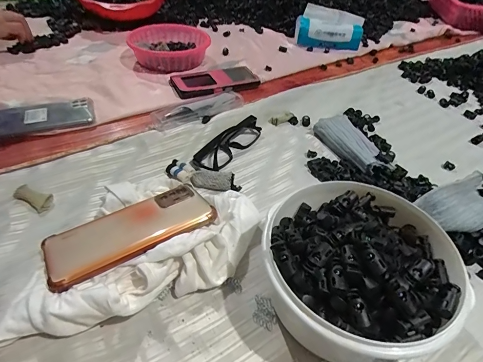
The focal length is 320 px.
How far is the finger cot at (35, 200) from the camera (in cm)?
37.2
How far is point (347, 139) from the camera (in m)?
0.46
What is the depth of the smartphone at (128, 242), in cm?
31.7
